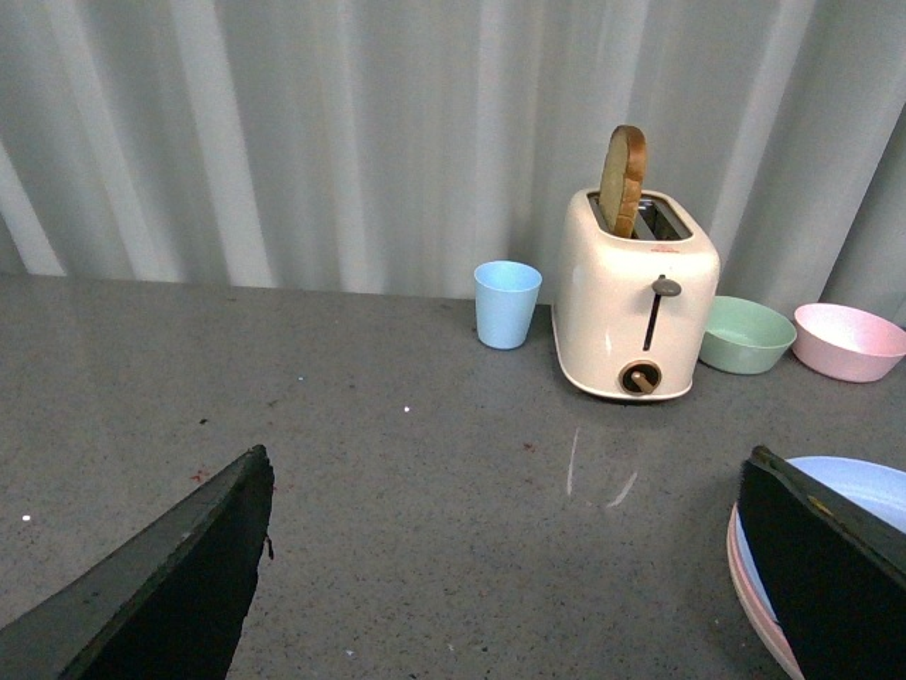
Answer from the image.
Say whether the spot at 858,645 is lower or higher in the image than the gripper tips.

lower

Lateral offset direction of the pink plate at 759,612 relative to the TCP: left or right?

right

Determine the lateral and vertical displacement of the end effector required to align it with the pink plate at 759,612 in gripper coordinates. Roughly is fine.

right by 19 cm and down by 25 cm

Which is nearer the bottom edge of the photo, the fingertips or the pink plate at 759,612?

the pink plate at 759,612

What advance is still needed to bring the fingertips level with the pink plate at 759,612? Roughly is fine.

~14 cm

